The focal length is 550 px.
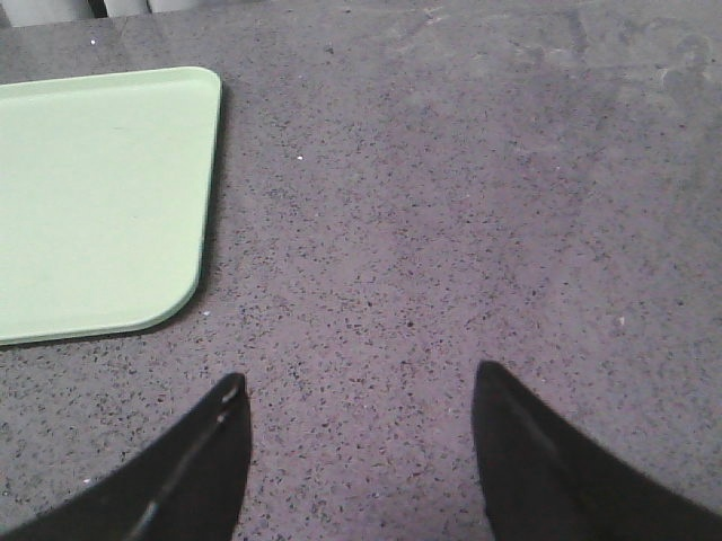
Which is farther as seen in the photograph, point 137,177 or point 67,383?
point 137,177

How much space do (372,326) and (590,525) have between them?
0.816 feet

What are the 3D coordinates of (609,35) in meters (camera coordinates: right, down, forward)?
(0.223, -0.196, 0.496)

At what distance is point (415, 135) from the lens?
1.377 feet

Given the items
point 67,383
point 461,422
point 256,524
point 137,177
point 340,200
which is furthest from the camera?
point 137,177

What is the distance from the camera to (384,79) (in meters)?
0.472

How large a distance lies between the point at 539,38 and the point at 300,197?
0.280 metres

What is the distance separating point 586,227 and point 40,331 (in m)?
0.325

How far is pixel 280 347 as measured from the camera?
304 mm

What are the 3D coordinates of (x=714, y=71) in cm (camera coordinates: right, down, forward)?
(28.8, -15.0, 45.2)

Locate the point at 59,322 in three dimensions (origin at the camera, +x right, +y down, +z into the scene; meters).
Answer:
(-0.171, 0.038, 0.321)

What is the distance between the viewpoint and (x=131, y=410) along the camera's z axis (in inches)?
11.22

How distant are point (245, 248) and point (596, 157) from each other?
25.0cm

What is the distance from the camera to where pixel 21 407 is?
11.42 inches

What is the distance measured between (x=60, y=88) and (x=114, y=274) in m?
0.231

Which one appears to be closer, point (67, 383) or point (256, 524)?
point (256, 524)

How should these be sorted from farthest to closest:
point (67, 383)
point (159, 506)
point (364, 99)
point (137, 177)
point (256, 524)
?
1. point (364, 99)
2. point (137, 177)
3. point (67, 383)
4. point (256, 524)
5. point (159, 506)

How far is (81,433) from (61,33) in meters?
0.450

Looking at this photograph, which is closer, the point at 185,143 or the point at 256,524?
the point at 256,524

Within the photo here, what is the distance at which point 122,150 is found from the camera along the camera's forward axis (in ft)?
1.393

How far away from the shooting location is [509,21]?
52.3 cm

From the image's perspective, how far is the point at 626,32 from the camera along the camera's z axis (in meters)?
0.498

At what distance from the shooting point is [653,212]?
35.4cm
